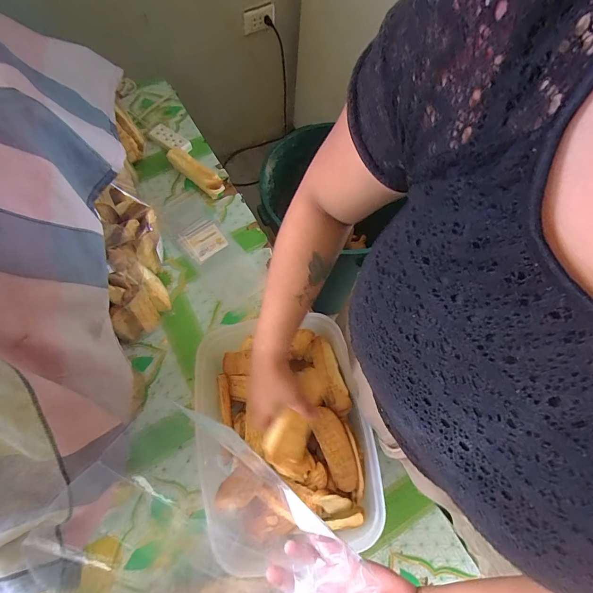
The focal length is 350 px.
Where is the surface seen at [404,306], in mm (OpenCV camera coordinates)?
(64, 6, 208)

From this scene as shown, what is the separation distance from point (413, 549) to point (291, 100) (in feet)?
5.547

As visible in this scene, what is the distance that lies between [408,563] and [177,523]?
1.208ft

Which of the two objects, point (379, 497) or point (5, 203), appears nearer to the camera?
point (5, 203)

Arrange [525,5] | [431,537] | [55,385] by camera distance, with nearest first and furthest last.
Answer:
[525,5] < [55,385] < [431,537]

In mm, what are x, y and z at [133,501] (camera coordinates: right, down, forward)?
(-264, 333, 569)

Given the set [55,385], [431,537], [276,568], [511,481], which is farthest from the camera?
[431,537]

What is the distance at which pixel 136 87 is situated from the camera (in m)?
0.866

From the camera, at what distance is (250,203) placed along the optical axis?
5.111 feet

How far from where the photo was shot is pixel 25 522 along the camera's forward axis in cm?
36.1

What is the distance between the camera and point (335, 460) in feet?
1.724

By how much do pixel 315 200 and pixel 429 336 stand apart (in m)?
0.199

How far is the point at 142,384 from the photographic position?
62.2cm

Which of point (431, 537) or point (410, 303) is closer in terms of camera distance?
point (410, 303)

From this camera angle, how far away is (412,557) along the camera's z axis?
552mm

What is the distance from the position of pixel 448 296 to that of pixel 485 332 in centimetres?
2.5

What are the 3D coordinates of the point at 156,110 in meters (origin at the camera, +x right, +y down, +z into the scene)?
(-0.350, -0.465, 0.875)

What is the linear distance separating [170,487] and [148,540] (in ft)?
0.251

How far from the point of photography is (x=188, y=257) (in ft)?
2.426

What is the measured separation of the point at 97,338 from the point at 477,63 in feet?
1.644

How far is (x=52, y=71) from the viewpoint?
60.9cm

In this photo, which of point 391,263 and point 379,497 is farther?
point 379,497

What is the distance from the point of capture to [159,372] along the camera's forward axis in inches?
25.85
